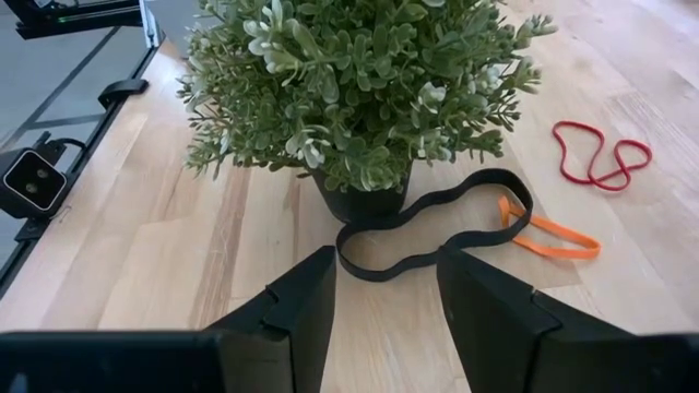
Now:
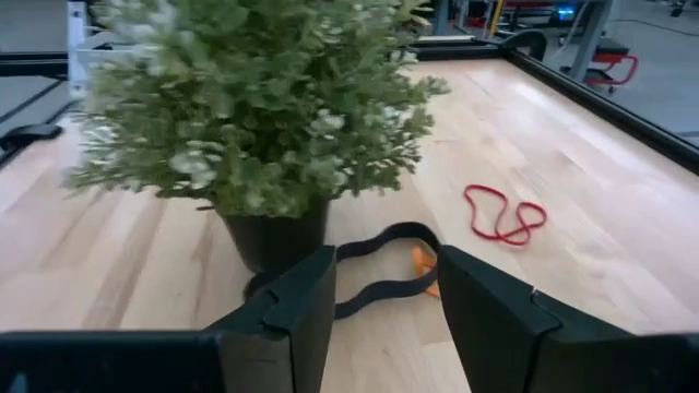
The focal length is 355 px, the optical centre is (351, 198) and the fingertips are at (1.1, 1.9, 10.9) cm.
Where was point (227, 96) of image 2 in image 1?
[333, 79]
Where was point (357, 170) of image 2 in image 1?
[456, 137]
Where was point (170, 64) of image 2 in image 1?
[285, 60]
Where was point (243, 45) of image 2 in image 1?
[342, 16]
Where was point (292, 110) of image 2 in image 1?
[393, 83]
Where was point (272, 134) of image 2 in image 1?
[370, 104]
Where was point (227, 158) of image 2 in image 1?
[332, 137]
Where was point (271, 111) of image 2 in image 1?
[372, 87]
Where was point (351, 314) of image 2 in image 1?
[430, 265]
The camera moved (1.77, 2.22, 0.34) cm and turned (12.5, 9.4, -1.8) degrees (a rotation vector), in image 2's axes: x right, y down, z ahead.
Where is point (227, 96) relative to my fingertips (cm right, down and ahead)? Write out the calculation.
Same point in image 1: (333, 79)
Lens distortion: small
Without the rotation = (333, 79) rotated by (-12.5, -9.4, 1.8) degrees = (278, 158)
Disparity in y = 158 - 96 = 62 px
Pixels from centre = 158 - 198 = -40 px
Depth = (focal length × move down - pixels from centre × move ahead) / disparity = (355 × 2.22 - (-40) × 0.34) / 62 = (788.1 - (-13.6)) / 62 = 801.7 / 62 = 12.9 cm
Right of the camera = (x - centre x) × depth / focal length = (227 - 351) × 12.9 / 355 = -4.5 cm
Down from the camera = (y - centre y) × depth / focal length = (96 - 198) × 12.9 / 355 = -3.7 cm
Offset = (right, down, depth) - fingertips = (-4.5, -3.7, 12.9) - (1.1, 1.9, 10.9) = (-5.6, -5.6, 2.0) cm
Between the fingers? no
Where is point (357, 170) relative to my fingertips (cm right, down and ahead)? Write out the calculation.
Same point in image 1: (456, 137)
Lens distortion: small
Without the rotation = (456, 137) rotated by (-12.5, -9.4, 1.8) degrees = (395, 218)
Disparity in y = 218 - 170 = 48 px
Pixels from centre = 218 - 198 = 20 px
Depth = (focal length × move down - pixels from centre × move ahead) / disparity = (355 × 2.22 - 20 × 0.34) / 48 = (788.1 - 6.8) / 48 = 781.3 / 48 = 16.3 cm
Right of the camera = (x - centre x) × depth / focal length = (357 - 351) × 16.3 / 355 = 0.3 cm
Down from the camera = (y - centre y) × depth / focal length = (170 - 198) × 16.3 / 355 = -1.3 cm
Offset = (right, down, depth) - fingertips = (0.3, -1.3, 16.3) - (1.1, 1.9, 10.9) = (-0.8, -3.2, 5.4) cm
Between the fingers? no
